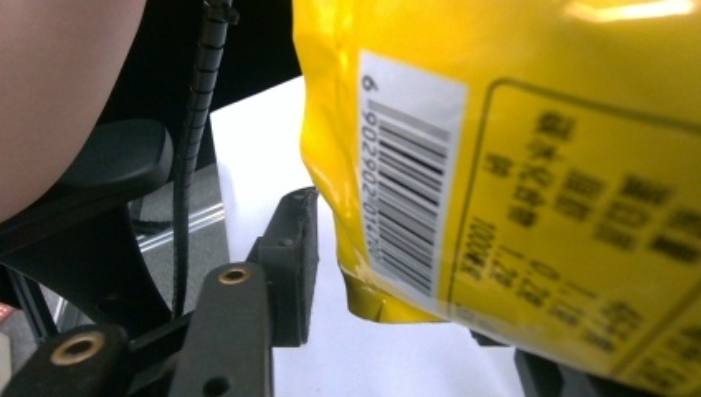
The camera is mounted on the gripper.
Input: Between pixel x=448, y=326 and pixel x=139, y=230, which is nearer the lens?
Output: That would be pixel x=448, y=326.
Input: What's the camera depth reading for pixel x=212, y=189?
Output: 1.301 m from the camera.
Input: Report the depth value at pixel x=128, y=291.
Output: Somewhere near 0.342 m.
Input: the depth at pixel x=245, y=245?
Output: The camera is 0.258 m from pixel x=245, y=245.
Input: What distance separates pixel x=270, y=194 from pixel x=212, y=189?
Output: Straight line: 1.103 m.
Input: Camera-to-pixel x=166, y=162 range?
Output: Roughly 0.265 m from the viewpoint.
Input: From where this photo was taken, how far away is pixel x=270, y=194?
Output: That's 0.288 m.
